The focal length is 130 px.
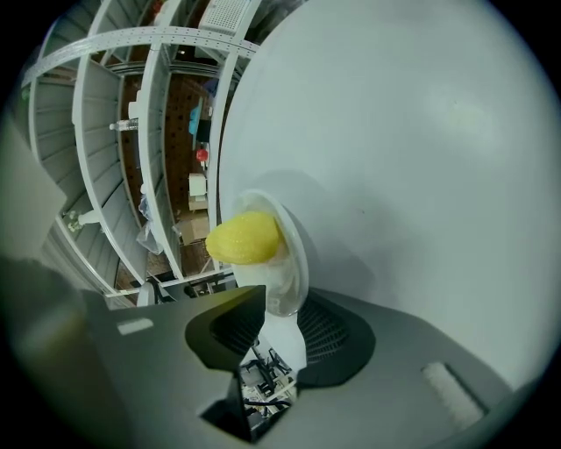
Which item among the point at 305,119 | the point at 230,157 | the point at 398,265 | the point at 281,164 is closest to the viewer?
the point at 398,265

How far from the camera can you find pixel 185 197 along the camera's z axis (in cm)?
126.8

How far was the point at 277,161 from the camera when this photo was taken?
4.24 inches

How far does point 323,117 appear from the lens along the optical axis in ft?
0.218

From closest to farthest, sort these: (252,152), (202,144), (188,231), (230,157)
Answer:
(252,152) < (230,157) < (202,144) < (188,231)

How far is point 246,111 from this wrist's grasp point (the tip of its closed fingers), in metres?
0.202

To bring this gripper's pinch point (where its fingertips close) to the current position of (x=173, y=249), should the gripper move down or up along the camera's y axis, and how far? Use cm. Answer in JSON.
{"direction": "down", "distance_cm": 19.2}

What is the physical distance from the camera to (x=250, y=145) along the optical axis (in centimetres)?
14.2

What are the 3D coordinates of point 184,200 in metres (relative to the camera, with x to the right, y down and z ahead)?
(-1.099, -0.248, 1.277)

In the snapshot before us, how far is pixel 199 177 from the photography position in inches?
31.99

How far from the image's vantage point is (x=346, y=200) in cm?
6.7

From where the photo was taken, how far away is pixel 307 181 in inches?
3.39

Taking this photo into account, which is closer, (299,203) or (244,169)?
(299,203)

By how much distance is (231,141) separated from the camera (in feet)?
0.634

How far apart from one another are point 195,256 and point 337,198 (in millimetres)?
2225

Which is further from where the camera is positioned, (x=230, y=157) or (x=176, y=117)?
(x=176, y=117)

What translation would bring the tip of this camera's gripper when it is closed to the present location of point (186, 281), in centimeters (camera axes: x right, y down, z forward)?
(-102.7, 57.2, 106.4)

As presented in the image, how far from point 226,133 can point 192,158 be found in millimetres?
1252

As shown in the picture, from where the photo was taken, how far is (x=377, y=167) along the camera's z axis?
5.1 cm

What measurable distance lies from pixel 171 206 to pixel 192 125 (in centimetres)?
100.6

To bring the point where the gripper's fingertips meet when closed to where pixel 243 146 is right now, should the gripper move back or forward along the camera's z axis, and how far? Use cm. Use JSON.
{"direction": "forward", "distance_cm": 5.2}

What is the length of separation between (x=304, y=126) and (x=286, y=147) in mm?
23

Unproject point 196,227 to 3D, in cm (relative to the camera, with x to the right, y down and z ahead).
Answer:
(-70.1, 4.1, 97.0)

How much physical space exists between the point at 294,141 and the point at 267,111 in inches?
2.24

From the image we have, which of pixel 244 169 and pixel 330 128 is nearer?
pixel 330 128

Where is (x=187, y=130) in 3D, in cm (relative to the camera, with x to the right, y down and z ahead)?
(-86.1, -83.0, 89.7)
